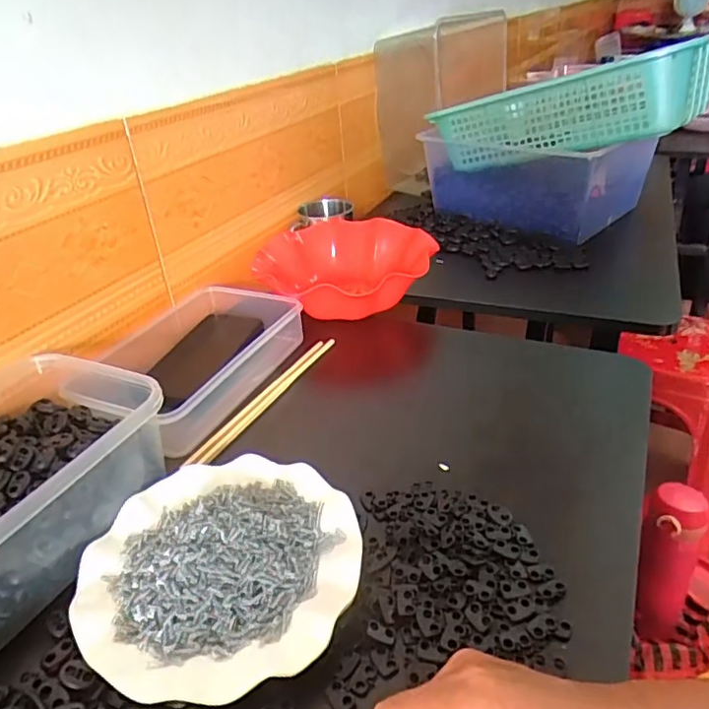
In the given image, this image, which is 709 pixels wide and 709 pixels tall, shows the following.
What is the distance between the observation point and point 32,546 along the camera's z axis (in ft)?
1.27

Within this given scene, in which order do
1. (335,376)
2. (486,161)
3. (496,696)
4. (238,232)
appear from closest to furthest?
(496,696), (335,376), (238,232), (486,161)

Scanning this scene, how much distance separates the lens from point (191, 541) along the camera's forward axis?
384 mm

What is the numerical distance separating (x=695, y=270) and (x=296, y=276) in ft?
3.53

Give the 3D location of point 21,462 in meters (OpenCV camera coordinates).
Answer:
(-0.246, 0.080, 0.428)

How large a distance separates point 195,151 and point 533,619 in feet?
1.94

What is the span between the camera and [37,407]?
50.4 centimetres

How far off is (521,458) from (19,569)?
0.38 m

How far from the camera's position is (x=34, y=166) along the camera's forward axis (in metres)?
0.50

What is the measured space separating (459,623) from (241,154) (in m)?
0.62

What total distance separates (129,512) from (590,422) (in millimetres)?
384

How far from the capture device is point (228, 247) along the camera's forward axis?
757mm

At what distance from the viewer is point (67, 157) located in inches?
20.57

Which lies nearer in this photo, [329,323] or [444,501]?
[444,501]

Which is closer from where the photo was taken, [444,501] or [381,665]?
[381,665]

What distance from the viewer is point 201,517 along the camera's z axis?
0.40 meters

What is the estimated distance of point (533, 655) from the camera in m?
0.34

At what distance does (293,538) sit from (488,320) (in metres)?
0.42

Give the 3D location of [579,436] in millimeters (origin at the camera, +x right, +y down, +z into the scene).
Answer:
(191, 70, 495)

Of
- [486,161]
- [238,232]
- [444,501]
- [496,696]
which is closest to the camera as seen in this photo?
[496,696]

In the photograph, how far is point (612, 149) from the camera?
28.77 inches

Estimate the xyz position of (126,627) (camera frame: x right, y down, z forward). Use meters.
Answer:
(-0.139, 0.166, 0.355)

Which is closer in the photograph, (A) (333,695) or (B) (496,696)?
(B) (496,696)
